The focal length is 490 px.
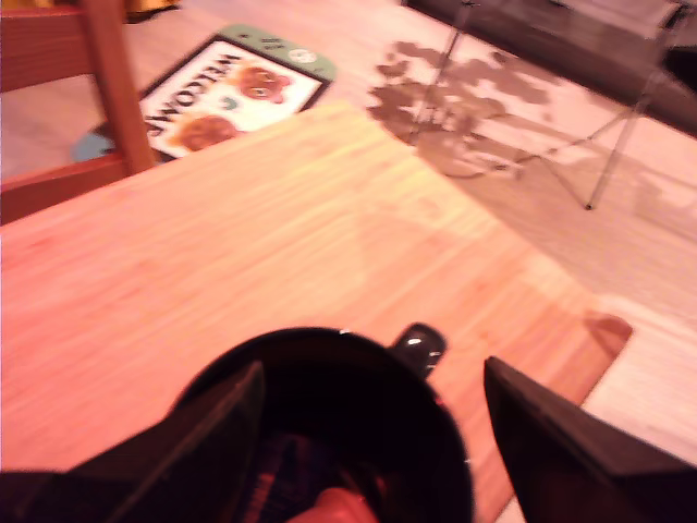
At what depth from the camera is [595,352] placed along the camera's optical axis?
281 mm

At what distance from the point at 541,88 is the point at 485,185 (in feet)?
2.327

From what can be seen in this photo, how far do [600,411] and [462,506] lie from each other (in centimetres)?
121.1

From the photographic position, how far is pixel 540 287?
30.4 cm

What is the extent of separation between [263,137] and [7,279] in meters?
0.174

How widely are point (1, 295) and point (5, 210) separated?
218 mm

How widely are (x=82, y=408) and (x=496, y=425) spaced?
17.8cm

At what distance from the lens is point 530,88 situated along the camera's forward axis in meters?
1.981

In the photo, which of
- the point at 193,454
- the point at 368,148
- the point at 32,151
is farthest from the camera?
the point at 32,151

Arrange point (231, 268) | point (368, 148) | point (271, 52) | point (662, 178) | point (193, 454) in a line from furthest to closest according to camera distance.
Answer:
point (662, 178), point (271, 52), point (368, 148), point (231, 268), point (193, 454)

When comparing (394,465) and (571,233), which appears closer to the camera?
(394,465)

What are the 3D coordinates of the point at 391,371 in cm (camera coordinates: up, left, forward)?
(-3.2, -1.2, 15.1)

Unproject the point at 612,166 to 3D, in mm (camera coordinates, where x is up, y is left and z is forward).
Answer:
(361, -944, 1792)

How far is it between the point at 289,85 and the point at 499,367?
1.609 meters

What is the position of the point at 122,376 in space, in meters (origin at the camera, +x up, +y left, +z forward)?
(-0.050, 0.103, 0.222)

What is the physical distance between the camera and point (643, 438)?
3.749 ft

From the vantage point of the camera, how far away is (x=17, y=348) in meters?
0.221

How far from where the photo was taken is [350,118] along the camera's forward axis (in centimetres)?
37.4

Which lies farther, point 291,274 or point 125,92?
point 125,92

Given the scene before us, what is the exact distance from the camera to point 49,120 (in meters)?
1.286

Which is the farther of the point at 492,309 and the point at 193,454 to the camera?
the point at 492,309

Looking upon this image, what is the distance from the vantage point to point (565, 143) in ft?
5.948

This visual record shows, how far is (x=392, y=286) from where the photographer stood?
0.929ft
